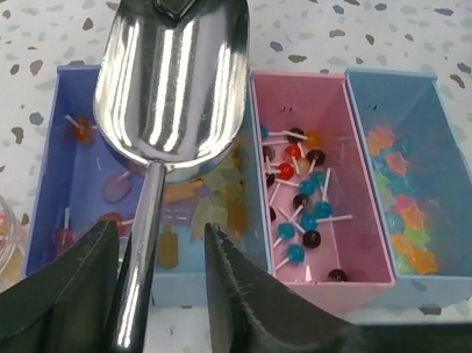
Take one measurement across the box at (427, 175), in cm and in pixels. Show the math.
Actual size ≈ 17.7 cm
Endpoints: (416, 73), (443, 306)
Apparent size = √((443 - 416)² + (306 - 73)²) = 235 px
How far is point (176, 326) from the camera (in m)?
0.319
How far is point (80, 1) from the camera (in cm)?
50.4
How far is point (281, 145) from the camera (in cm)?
40.0
